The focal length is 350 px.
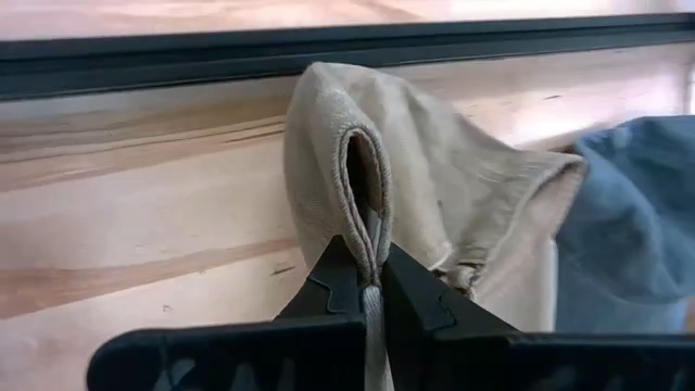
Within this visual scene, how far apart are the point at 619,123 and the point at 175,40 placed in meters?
0.348

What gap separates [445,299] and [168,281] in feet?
0.542

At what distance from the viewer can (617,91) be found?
29.9 cm

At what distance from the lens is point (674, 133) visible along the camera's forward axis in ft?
0.880

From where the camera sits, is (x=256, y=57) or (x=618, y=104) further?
(x=618, y=104)

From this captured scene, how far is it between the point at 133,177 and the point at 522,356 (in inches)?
7.43

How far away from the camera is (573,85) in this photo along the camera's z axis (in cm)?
28.0

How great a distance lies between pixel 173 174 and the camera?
0.592 ft

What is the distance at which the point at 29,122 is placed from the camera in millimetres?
156

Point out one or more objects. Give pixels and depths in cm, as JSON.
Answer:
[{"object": "beige hat", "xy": [368, 222], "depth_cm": 9.0}]

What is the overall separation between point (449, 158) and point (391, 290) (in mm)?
138

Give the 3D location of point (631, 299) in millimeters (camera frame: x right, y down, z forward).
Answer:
(210, 75, 259)

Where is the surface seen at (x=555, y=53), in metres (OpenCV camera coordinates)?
(0.157, -0.111, 0.266)

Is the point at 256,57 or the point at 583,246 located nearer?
the point at 256,57

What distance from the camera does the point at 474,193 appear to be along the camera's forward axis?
0.661 feet

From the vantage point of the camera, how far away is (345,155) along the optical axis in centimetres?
8.7

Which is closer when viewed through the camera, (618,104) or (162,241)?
(162,241)

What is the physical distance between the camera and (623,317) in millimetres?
263
